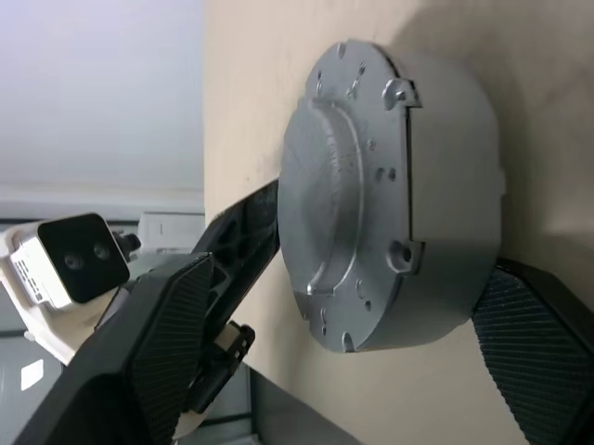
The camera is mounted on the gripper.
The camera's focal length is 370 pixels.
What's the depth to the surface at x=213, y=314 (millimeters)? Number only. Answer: 141
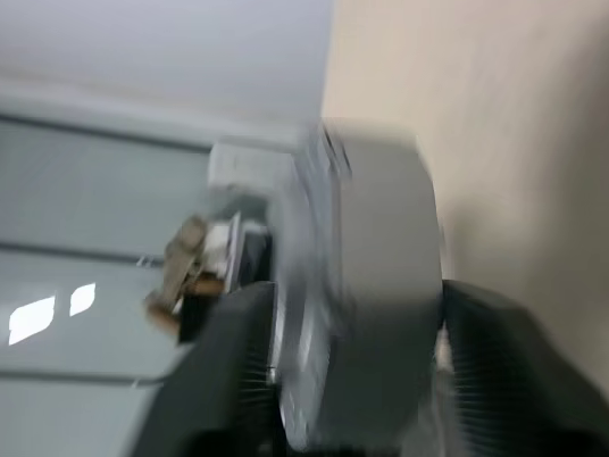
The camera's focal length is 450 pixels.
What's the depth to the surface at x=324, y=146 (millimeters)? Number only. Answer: 96
